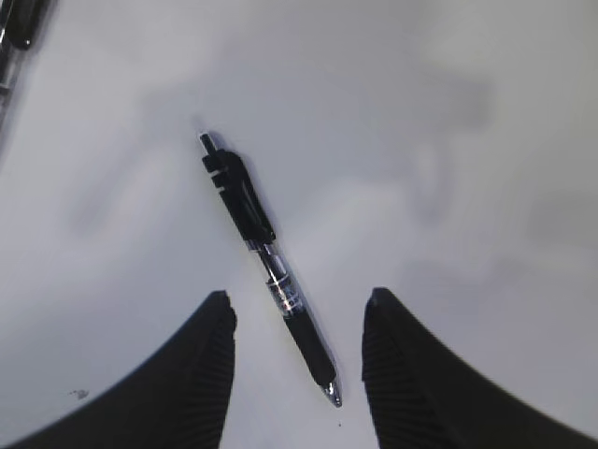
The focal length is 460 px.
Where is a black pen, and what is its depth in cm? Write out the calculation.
Pixel: (222, 164)
Opposite edges: (209, 137), (340, 391)
Size in pixels = √((340 - 209)² + (391 - 137)²) = 286 px
Real size ≈ 14.0 cm
Depth = focal length × real size / size in pixels = 460 × 14.0 / 286 = 22.5 cm
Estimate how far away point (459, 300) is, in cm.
23.5
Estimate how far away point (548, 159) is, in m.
0.230
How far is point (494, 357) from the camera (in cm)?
24.1
